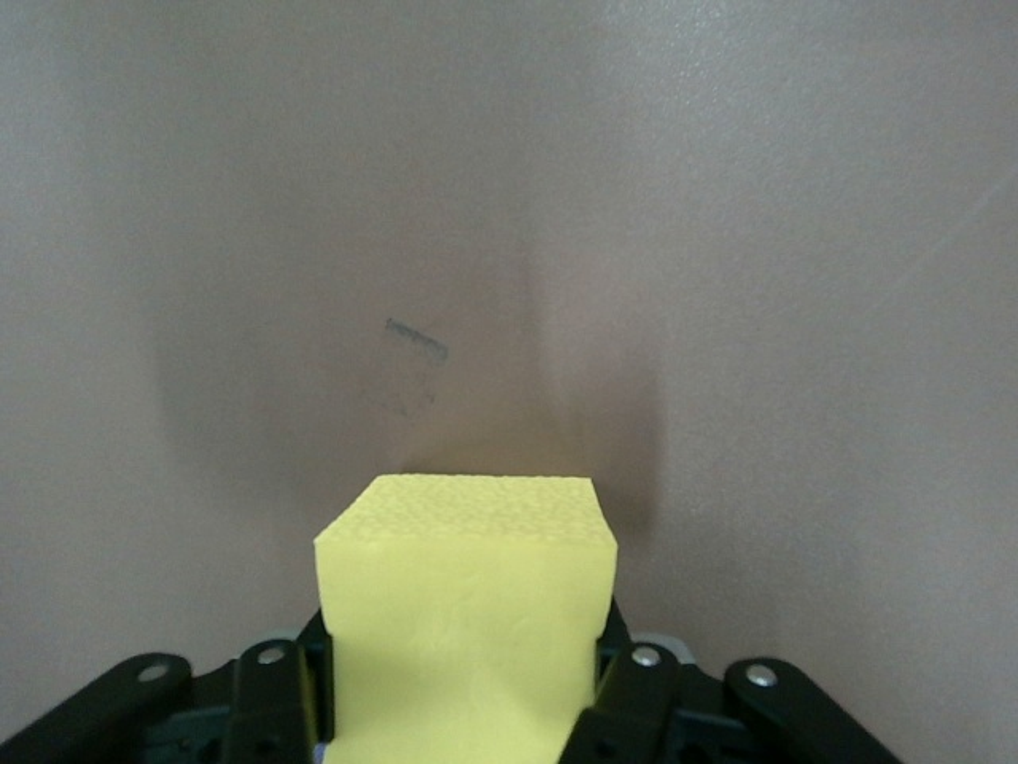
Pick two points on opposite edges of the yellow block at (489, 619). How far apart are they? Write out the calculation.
Physical size ≈ 5.5 cm
Opposite edges: (325, 619), (605, 619)
Apparent size = 605 - 325 = 280 px
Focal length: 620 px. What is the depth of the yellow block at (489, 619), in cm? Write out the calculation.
Distance from the camera = focal length × physical size / apparent size = 620 × 5.5 / 280 = 12.2 cm
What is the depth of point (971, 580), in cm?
16.7
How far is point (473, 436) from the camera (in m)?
0.18
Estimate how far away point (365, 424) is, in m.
0.18
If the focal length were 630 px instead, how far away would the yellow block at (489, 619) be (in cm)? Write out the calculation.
Distance from the camera = focal length × physical size / apparent size = 630 × 5.5 / 280 = 12.4 cm
